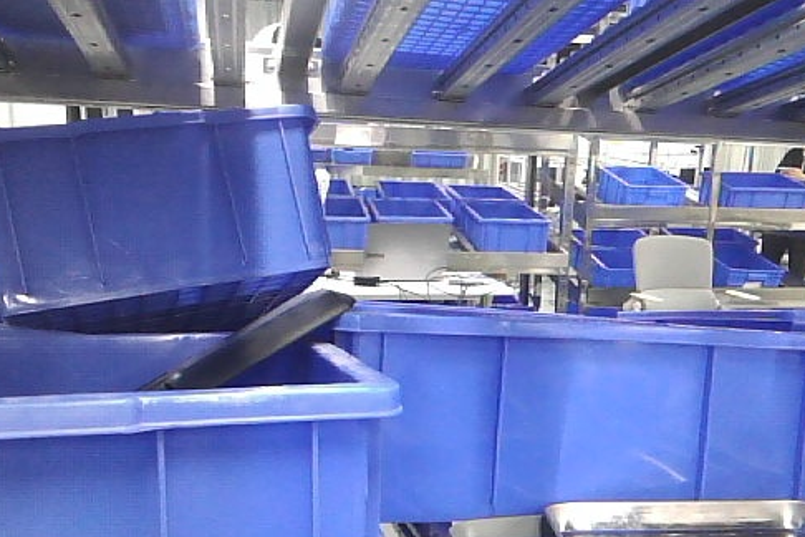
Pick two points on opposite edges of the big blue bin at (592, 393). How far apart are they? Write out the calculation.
True size ≈ 15.4 cm
Edges: (589, 500), (595, 319)
Apparent size = √((595 − 589)² + (500 − 319)²) = 181 px
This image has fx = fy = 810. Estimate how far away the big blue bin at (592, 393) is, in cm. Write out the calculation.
Depth = focal length × true size / apparent size = 810 × 15.4 / 181 = 68.9 cm
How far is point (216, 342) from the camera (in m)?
0.813
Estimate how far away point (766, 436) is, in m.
0.732
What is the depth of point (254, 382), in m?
0.711
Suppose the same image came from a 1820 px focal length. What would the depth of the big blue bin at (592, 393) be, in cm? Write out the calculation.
Depth = focal length × true size / apparent size = 1820 × 15.4 / 181 = 154.9 cm
